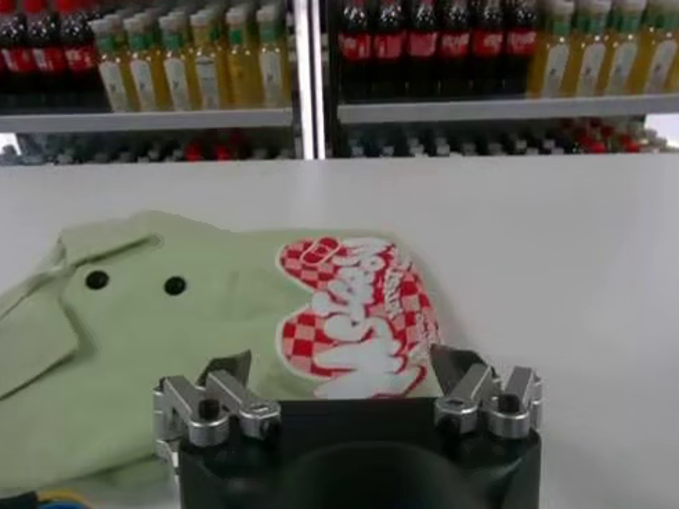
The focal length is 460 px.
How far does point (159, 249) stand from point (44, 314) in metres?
0.082

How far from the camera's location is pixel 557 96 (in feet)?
3.427

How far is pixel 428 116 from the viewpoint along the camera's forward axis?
1.047 m

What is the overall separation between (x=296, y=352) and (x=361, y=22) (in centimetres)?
91.0

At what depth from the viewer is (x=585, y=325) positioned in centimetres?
29.9

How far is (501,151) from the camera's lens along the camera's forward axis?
3.972 feet

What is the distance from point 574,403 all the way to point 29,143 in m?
1.533

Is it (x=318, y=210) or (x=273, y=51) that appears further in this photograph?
(x=273, y=51)

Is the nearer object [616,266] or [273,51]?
[616,266]

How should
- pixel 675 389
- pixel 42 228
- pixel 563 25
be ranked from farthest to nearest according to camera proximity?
pixel 563 25
pixel 42 228
pixel 675 389

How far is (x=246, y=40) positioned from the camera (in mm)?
1008

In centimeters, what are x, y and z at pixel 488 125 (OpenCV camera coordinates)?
(42.1, -36.4, 130.0)

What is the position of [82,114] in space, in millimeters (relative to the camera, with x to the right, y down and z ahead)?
(-599, -326, 1057)

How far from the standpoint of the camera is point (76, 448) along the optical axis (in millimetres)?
215

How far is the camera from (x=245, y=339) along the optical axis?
267mm

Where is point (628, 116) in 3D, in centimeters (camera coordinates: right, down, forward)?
(80.9, -38.5, 129.1)

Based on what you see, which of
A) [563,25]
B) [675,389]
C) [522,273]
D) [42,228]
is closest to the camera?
[675,389]

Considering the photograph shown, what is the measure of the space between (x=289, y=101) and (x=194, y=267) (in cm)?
81.9

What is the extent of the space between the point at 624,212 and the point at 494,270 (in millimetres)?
174

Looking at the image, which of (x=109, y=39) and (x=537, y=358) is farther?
(x=109, y=39)

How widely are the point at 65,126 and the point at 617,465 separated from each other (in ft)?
4.022

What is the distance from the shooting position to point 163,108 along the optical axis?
1070 millimetres

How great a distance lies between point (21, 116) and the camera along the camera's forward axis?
1059 millimetres
